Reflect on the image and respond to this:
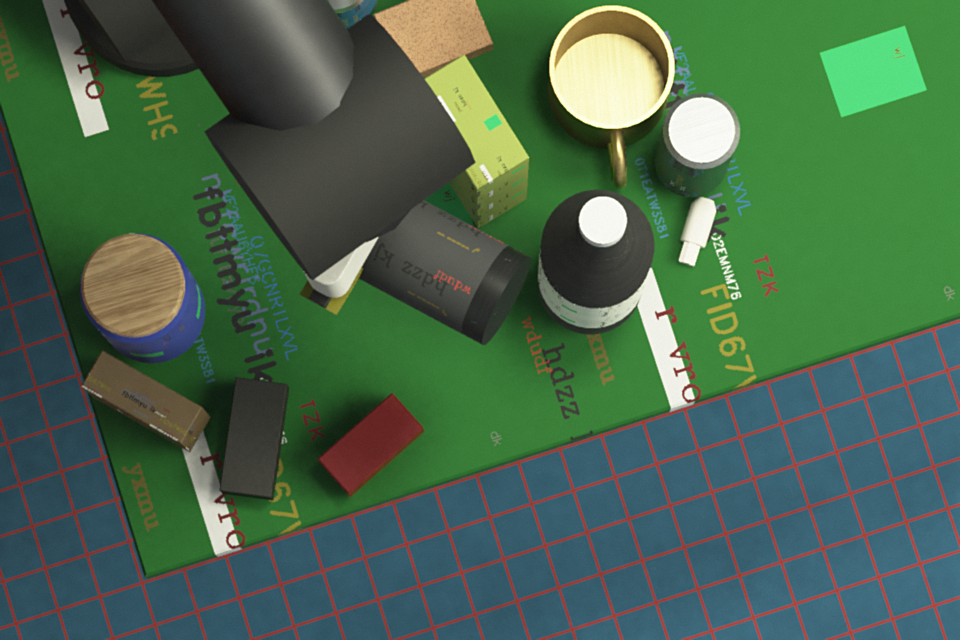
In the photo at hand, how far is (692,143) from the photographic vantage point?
8.060 feet

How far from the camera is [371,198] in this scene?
6.590 ft

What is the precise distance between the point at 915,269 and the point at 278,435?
0.473 meters

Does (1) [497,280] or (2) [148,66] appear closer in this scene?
(1) [497,280]

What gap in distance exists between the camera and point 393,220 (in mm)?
2038

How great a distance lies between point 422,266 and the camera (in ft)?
7.279

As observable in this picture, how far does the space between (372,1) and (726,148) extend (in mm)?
292

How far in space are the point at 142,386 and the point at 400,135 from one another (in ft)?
1.813

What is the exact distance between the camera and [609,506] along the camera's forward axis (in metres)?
3.280

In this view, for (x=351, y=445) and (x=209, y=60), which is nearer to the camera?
(x=209, y=60)

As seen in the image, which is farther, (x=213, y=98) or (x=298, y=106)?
(x=213, y=98)

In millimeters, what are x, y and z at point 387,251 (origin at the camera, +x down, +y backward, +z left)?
(-42, -2223, 57)

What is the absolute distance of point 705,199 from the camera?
257.6cm

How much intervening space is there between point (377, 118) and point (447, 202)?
23.39 inches

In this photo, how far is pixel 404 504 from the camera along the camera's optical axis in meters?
3.281

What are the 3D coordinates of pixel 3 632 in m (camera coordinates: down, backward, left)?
(0.285, -3.268, 0.435)

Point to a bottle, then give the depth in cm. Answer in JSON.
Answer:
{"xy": [594, 261], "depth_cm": 234.7}

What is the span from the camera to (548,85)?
2.578m

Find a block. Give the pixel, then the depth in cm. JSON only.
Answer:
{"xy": [254, 438], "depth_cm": 253.7}
